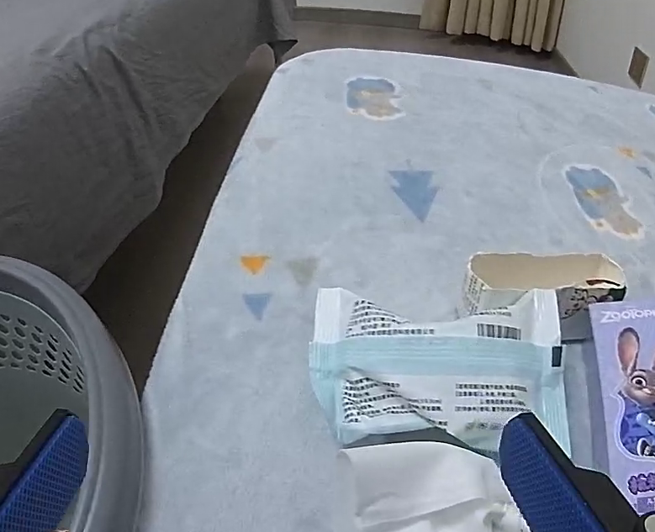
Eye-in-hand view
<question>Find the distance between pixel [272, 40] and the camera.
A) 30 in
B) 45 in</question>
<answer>B</answer>
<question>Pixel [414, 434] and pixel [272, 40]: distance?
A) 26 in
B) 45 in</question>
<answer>B</answer>
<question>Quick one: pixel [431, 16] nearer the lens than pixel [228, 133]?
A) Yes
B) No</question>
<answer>B</answer>
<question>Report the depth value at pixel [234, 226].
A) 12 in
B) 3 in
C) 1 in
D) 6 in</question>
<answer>A</answer>
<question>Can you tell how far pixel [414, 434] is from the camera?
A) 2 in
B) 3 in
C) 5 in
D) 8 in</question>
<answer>D</answer>
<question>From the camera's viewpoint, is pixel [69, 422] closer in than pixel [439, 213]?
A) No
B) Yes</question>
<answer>B</answer>
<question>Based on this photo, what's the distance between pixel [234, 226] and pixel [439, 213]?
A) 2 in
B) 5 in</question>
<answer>B</answer>
